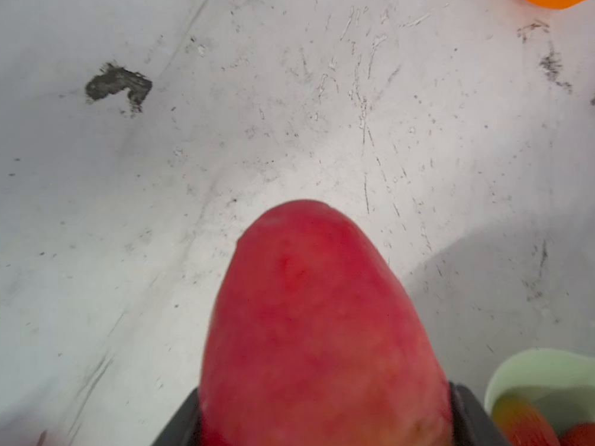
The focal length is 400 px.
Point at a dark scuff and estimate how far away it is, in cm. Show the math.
Pixel: (117, 84)
Opposite edges: (92, 78), (145, 98)
Span in the image = √((145 − 92)² + (98 − 78)²) = 57 px
Real span ≈ 2.8 cm
Depth = focal length × real span / span in the image = 400 × 2.8 / 57 = 19.6 cm
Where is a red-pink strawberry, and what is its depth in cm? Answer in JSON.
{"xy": [314, 326], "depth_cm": 7.9}
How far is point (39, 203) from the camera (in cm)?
20.1
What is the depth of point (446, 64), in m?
0.239
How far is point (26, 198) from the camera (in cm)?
20.0
